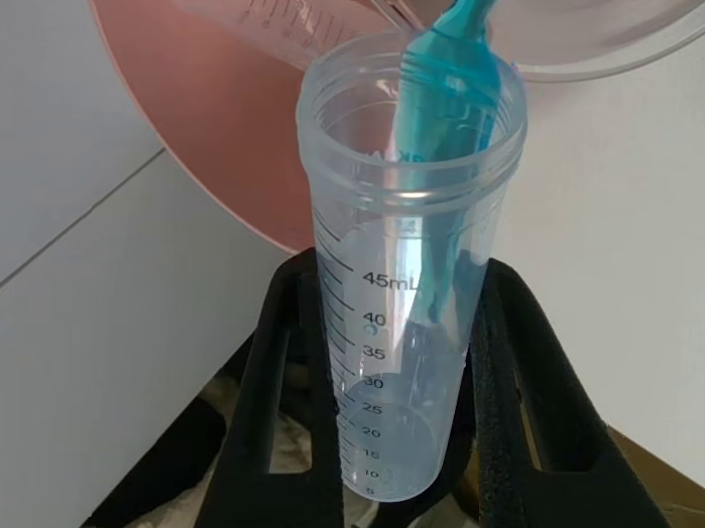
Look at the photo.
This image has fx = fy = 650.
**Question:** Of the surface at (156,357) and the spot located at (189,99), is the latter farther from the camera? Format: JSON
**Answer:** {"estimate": false}

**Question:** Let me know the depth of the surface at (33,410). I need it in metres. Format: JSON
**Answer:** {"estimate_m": 0.463}

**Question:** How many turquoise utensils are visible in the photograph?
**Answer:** There is one turquoise utensil visible.

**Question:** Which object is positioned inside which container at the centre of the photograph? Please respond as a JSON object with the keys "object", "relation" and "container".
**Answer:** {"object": "turquoise utensil", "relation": "in", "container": "clear graduated cup"}

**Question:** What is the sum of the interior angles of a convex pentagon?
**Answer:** 540 degrees

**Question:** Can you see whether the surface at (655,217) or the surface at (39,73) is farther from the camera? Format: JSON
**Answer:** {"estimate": "surface at (39,73)"}

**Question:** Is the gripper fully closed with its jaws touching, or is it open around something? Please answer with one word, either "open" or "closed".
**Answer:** Open

